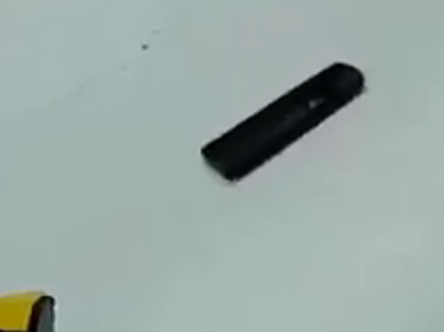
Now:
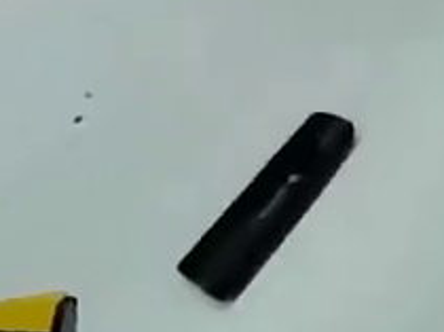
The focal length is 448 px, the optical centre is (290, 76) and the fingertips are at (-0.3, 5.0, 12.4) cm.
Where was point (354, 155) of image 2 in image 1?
[362, 97]
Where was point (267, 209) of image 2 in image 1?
[284, 120]
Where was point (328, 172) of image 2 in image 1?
[338, 104]
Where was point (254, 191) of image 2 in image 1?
[277, 107]
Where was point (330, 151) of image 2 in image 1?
[343, 91]
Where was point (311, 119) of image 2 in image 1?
[332, 67]
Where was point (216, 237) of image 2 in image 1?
[238, 133]
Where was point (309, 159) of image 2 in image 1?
[325, 93]
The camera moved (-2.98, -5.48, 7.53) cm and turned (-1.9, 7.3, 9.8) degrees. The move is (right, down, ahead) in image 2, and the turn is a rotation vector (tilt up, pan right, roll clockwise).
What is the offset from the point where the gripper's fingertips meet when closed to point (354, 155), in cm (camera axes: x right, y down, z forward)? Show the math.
In image 1: (362, 97)
Lens distortion: small
With the camera's turn undone = (362, 97) rotated by (1.9, -7.3, -9.8) degrees = (306, 74)
Parallax in y = 74 - 155 = -81 px
Pixels from centre = 74 - 76 = -2 px
Depth = (focal length * move down - pixels from centre * move ahead) / parallax = (448 * (-5.48) - (-2) * 7.53) / (-81) = (-2455.04 - (-15.06)) / (-81) = -2439.98 / (-81) = 30.1 cm
Right of the camera = (x - centre x) * depth / focal length = (354 - 290) * 30.1 / 448 = 4.3 cm
Down from the camera = (y - centre y) * depth / focal length = (155 - 76) * 30.1 / 448 = 5.3 cm
Offset = (right, down, depth) - fingertips = (4.3, 5.3, 30.1) - (-0.3, 5.0, 12.4) = (4.6, 0.3, 17.7) cm
Would closing now pinch that exact spot? no
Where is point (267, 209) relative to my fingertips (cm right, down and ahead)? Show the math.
In image 1: (284, 120)
Lens distortion: small
With the camera's turn undone = (284, 120) rotated by (1.9, -7.3, -9.8) degrees = (233, 111)
Parallax in y = 111 - 209 = -98 px
Pixels from centre = 111 - 76 = 35 px
Depth = (focal length * move down - pixels from centre * move ahead) / parallax = (448 * (-5.48) - 35 * 7.53) / (-98) = (-2455.04 - 263.55) / (-98) = -2718.59 / (-98) = 27.7 cm
Right of the camera ~ -1.5 cm
Down from the camera ~ 8.5 cm
Offset = (right, down, depth) - fingertips = (-1.5, 8.5, 27.7) - (-0.3, 5.0, 12.4) = (-1.2, 3.5, 15.3) cm
Would closing now pinch that exact spot? no
